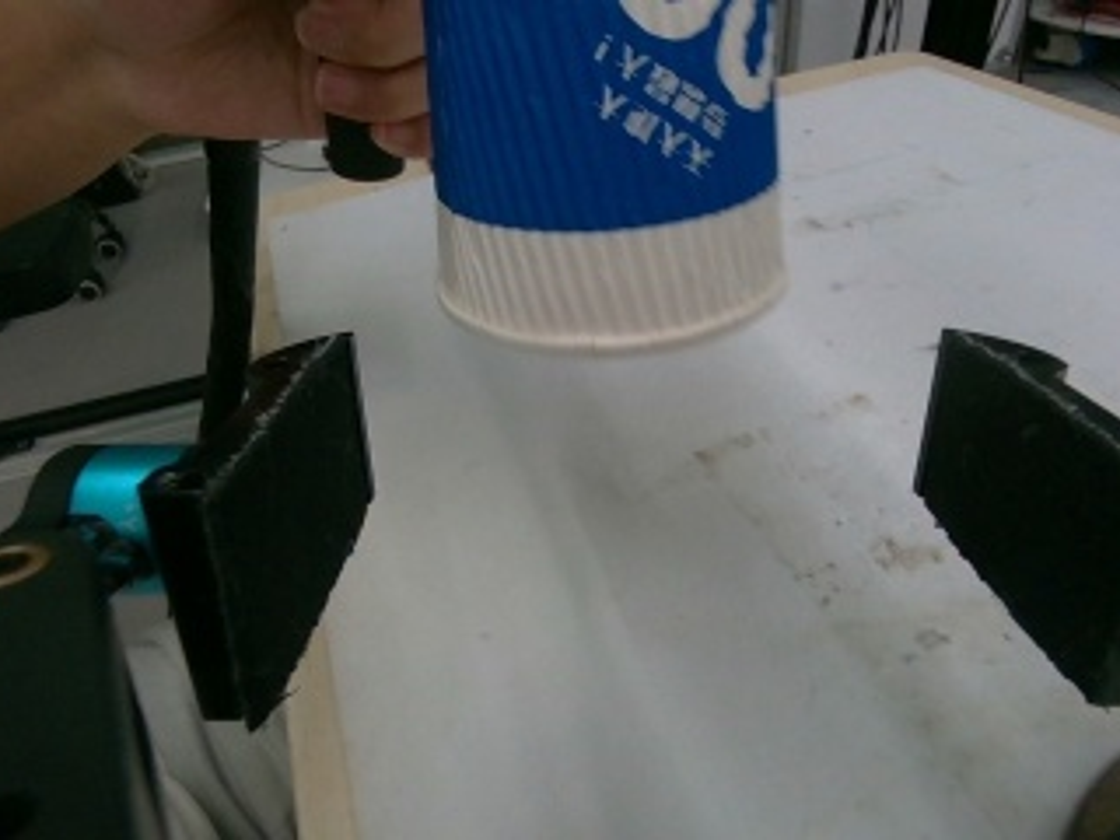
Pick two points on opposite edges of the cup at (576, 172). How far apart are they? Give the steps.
True span ≈ 6.2 cm
Edge pixels: (437, 177), (776, 167)
Span in pixels = √((776 - 437)² + (177 - 167)²) = 339 px
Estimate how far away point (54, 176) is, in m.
0.275
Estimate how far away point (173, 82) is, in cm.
23.5
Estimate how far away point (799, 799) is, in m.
0.186
